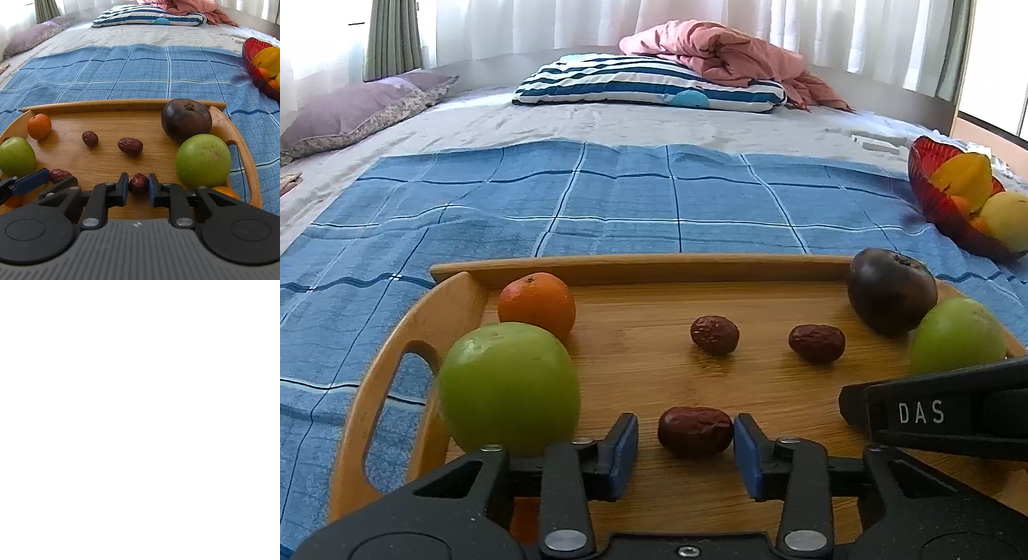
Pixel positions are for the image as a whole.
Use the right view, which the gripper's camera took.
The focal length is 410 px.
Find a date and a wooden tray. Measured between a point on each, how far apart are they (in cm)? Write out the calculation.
Date: at (694, 430), depth ~ 16.0 cm
Wooden tray: at (635, 269), depth ~ 25.9 cm
Offset across the image ~ 8.5 cm
Depth offset = 25.9 - 16.0 = 9.9 cm
Distance = sqrt(offset across the image**2 + depth offset**2) = sqrt(8.5**2 + 9.9**2) = 13.0 cm
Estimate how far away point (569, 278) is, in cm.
25.2
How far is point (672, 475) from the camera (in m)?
0.161
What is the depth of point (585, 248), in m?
0.307
